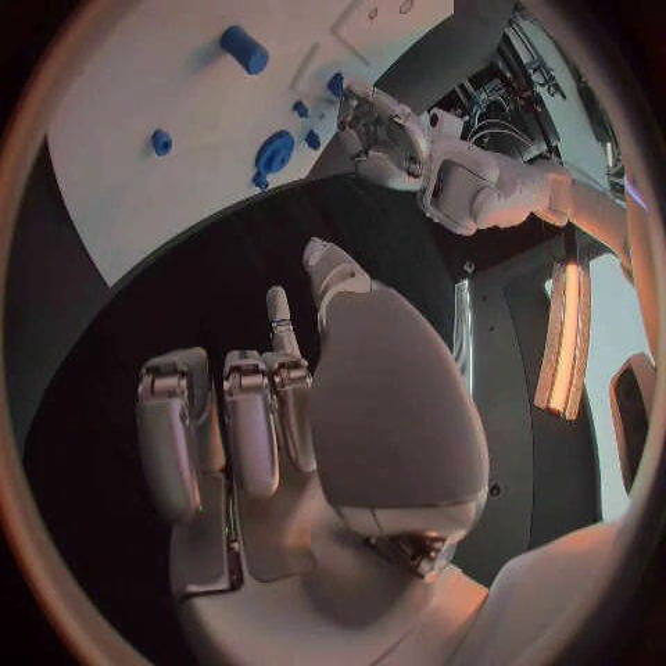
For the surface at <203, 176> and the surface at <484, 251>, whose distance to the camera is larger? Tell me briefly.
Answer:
Farther: the surface at <484, 251>
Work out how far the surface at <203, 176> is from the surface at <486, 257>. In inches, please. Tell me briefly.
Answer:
Straight line: 116.6 in.
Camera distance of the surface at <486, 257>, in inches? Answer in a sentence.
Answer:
That's 75.4 in.
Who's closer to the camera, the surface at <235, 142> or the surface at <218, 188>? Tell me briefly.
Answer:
the surface at <235, 142>
